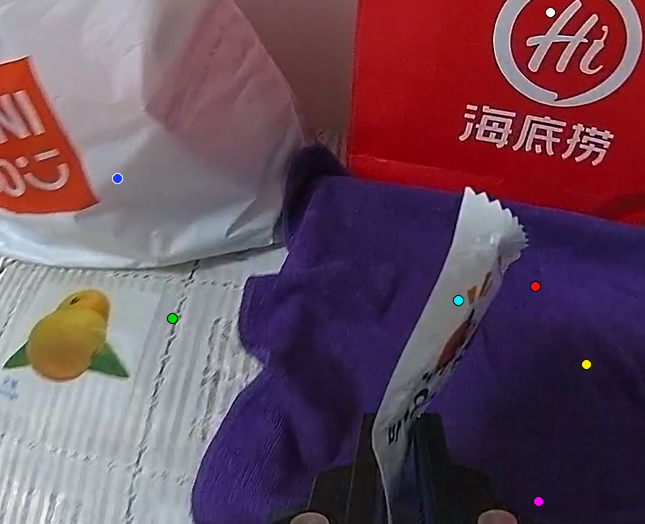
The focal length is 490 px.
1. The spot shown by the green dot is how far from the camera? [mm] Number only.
286
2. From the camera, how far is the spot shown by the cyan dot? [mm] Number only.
110
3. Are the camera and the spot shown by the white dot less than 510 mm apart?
yes
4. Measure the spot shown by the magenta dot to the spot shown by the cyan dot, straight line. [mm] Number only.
166
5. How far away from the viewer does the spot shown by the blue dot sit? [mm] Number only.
220
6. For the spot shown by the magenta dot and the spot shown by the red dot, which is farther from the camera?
spot shown by the red dot
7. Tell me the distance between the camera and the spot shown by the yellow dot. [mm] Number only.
264
